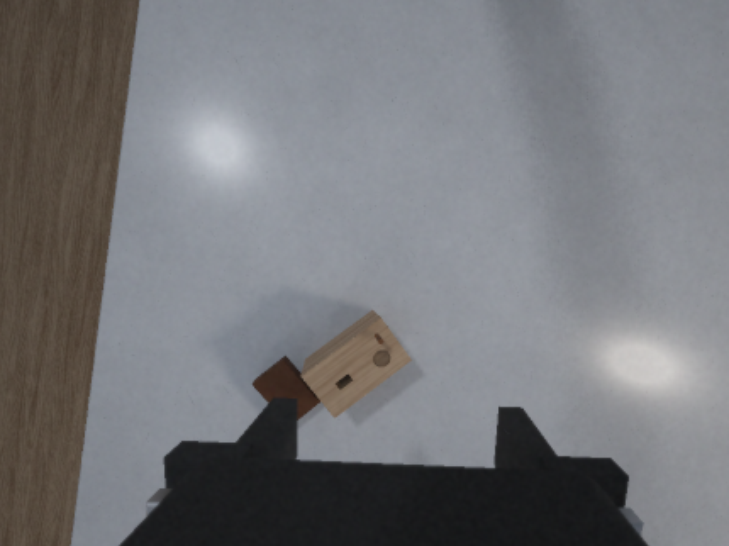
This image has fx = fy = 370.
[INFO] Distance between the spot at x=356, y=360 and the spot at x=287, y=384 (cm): 7.9 centimeters
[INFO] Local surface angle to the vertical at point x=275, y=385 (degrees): 90 degrees
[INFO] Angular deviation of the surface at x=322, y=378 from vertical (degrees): 90 degrees
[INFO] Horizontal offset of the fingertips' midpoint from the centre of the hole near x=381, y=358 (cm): 2.5 centimeters
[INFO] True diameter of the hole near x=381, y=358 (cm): 1.5 centimeters
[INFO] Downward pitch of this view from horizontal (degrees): 85 degrees
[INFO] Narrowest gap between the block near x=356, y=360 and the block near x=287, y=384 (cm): 1.0 centimeters
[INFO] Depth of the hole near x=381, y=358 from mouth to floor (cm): 0.6 centimeters
